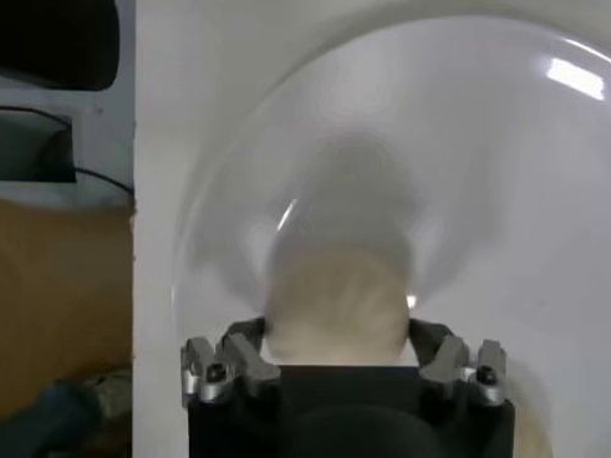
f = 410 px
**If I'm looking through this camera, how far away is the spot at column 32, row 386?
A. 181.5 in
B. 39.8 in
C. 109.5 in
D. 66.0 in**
B

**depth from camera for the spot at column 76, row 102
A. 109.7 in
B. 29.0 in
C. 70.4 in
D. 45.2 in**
B

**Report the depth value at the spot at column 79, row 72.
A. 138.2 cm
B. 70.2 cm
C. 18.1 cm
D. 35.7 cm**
B

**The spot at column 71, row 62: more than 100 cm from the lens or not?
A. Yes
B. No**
B

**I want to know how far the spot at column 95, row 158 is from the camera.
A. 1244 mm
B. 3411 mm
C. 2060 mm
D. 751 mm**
D

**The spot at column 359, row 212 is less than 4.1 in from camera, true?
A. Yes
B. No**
B

